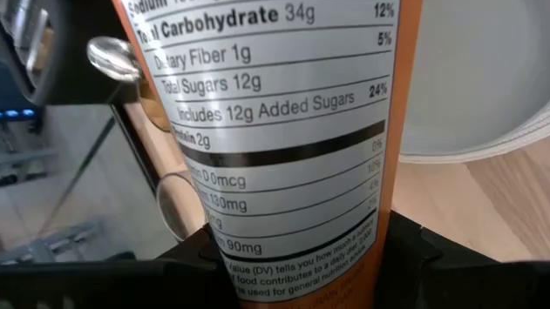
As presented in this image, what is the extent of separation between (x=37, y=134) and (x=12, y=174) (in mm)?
542

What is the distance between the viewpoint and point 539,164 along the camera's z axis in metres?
0.256

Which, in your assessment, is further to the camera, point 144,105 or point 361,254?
point 144,105

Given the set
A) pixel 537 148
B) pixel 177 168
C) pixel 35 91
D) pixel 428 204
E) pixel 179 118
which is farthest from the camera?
pixel 177 168

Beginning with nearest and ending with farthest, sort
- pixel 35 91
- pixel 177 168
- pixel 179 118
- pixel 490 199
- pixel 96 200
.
1. pixel 179 118
2. pixel 490 199
3. pixel 35 91
4. pixel 177 168
5. pixel 96 200

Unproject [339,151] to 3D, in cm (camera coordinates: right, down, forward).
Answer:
(1.2, 0.0, 5.1)

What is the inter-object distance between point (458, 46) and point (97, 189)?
10.734 feet

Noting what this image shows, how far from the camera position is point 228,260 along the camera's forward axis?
59mm

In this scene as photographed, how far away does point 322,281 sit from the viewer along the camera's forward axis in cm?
6.0

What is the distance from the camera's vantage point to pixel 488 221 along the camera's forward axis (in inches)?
11.37

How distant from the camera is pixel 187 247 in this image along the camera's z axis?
0.064m

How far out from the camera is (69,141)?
9.695 feet

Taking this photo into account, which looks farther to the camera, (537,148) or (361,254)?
(537,148)

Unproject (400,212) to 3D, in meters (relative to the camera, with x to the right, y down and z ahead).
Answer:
(0.152, 0.071, 0.338)

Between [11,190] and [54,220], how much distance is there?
71.8 centimetres

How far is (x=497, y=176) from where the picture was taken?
27.6cm

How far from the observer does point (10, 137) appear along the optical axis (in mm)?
3181

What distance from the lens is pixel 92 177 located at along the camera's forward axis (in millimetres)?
2825

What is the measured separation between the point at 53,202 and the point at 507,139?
4.561 metres

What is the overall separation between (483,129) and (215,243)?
295mm

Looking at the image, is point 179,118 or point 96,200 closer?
point 179,118

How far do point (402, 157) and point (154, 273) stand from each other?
0.329 metres

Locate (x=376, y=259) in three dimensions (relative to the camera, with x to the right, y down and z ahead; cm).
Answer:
(2.5, 2.6, 7.0)
